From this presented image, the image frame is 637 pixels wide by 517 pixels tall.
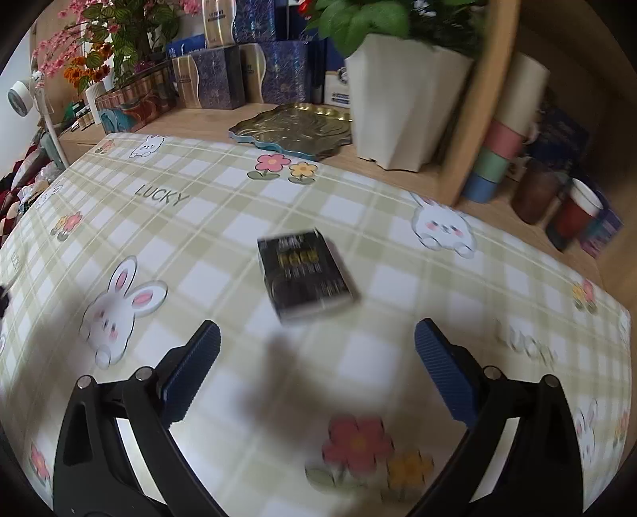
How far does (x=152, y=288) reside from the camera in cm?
16.3

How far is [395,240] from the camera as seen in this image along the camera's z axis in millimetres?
207

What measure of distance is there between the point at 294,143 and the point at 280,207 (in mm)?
189

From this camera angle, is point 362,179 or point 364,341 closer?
point 364,341

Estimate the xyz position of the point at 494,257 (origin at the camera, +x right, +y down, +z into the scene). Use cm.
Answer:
(17.7, 0.3, 20.2)

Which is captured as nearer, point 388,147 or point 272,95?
point 388,147

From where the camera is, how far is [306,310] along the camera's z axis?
0.147m

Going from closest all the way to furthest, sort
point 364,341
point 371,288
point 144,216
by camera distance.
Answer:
point 364,341, point 371,288, point 144,216

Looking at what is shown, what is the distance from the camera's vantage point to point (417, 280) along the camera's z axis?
0.183 meters

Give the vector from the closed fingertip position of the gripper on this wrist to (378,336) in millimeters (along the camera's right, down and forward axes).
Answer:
(38, 18, 25)

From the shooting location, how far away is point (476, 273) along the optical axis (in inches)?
7.44

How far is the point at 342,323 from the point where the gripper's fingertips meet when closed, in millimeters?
34

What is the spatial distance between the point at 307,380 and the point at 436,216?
19.8 centimetres

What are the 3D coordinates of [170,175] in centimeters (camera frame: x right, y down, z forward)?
(-18.9, -10.0, 25.8)

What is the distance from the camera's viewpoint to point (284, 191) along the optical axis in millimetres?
239

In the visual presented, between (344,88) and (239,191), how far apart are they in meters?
0.397

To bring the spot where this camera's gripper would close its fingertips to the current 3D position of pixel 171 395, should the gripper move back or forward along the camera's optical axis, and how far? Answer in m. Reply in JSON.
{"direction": "back", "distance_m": 0.068}

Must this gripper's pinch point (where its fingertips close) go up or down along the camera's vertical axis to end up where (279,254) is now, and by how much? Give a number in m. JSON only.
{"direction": "up", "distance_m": 0.037}

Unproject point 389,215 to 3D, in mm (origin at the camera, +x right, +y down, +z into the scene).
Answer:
(67, -38, 226)

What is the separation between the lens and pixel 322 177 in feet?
0.846

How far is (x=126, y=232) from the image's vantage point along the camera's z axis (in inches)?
7.80

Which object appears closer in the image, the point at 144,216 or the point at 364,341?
the point at 364,341

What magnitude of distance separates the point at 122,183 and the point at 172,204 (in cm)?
13.1

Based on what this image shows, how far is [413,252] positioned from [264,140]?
0.293 meters

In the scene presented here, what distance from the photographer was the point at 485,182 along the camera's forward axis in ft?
0.890

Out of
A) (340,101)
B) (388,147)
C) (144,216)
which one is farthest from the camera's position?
(340,101)
